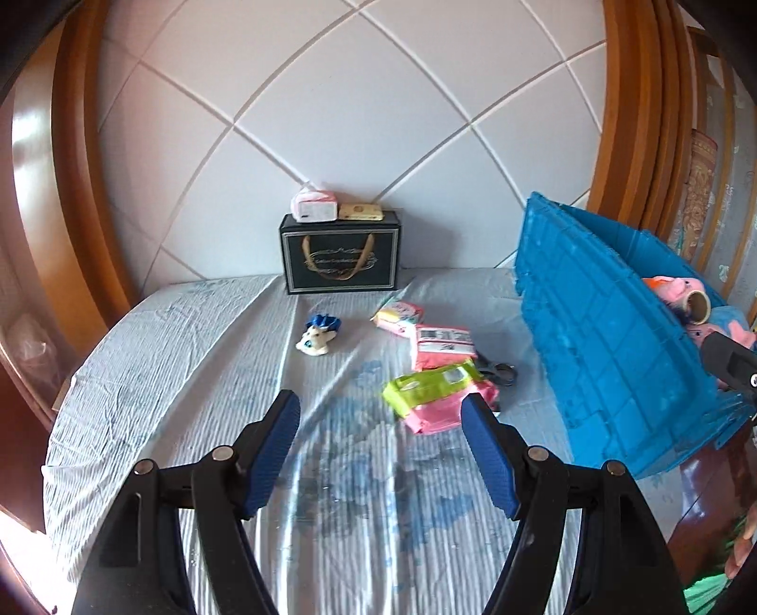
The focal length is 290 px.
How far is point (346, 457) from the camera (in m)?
0.386
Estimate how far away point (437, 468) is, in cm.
37.5
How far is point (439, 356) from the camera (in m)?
0.495
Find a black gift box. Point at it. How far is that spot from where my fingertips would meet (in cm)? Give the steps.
Where the fingertips would meet: pixel (377, 395), depth: about 13.1 cm
Black gift box: pixel (343, 255), depth: about 64.4 cm
Forward = object depth - fingertip depth = 64.4 - 13.1 = 51.3 cm
Right of the fingertips: about -7.8 cm
Down from the fingertips: about -18.2 cm
Straight-line distance = sqrt(forward^2 + right^2 + down^2) = sqrt(51.3^2 + (-7.8)^2 + (-18.2)^2) = 55.0 cm
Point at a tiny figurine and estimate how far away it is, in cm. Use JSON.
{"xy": [321, 327], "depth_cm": 56.0}
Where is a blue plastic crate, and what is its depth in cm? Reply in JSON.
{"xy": [621, 323], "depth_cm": 25.0}
